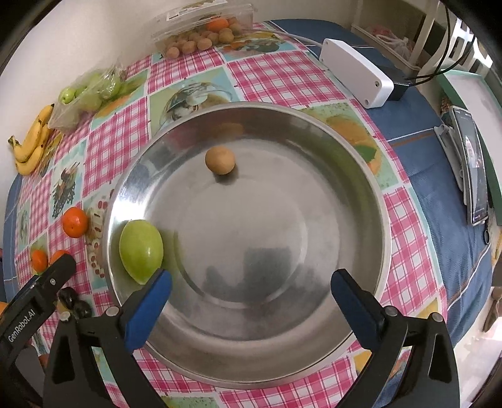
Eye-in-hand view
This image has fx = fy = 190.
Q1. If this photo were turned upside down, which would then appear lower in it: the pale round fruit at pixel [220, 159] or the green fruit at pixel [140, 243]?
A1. the pale round fruit

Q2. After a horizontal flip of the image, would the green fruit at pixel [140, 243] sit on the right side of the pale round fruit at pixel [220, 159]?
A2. yes

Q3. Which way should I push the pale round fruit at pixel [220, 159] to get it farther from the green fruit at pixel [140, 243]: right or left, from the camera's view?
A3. right

